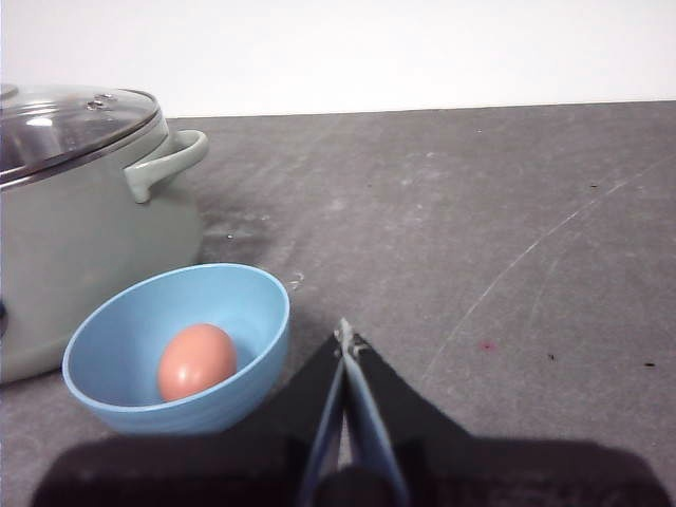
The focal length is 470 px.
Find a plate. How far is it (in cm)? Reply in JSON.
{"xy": [265, 318], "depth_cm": 30.2}
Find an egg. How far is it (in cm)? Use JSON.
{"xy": [195, 360], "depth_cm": 26.5}
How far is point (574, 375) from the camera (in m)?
0.274
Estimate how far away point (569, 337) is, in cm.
29.9
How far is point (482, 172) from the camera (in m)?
0.524
